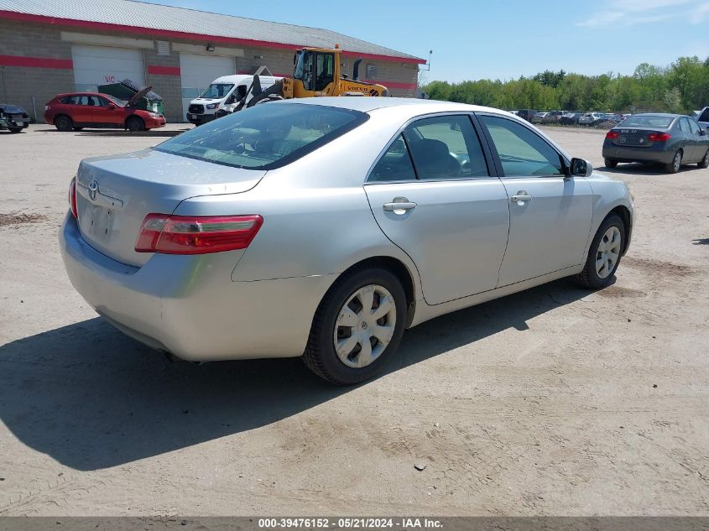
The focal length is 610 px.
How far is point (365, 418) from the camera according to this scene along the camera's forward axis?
3.42 metres

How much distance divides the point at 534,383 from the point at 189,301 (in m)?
2.25

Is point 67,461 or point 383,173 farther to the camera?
point 383,173

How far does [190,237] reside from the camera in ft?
9.68

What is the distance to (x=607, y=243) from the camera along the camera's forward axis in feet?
18.6

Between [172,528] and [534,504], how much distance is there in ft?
5.19

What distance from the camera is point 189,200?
9.78ft

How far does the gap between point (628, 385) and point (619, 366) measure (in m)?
0.29

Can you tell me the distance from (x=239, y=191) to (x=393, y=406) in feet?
4.96

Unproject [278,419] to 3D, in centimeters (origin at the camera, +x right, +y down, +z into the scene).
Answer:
(-42, 85, 338)

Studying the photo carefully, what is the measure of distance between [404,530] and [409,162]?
2.24m

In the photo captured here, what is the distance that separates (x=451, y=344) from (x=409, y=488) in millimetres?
1759

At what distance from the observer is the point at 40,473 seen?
2.81 meters

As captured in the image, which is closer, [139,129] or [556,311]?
[556,311]

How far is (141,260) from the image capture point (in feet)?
10.3

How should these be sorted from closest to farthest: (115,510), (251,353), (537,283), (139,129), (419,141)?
(115,510) → (251,353) → (419,141) → (537,283) → (139,129)

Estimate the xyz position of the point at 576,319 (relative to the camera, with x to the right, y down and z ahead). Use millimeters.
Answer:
(1841, 445, 5074)

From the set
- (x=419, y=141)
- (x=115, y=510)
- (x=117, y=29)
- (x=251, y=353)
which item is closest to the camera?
(x=115, y=510)

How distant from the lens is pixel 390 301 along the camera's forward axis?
3756mm

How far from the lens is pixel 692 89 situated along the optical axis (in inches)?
3125

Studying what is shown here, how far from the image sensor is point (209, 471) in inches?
114

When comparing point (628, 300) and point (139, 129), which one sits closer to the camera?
point (628, 300)

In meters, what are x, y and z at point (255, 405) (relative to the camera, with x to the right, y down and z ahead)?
(-0.57, 0.80, 3.52)
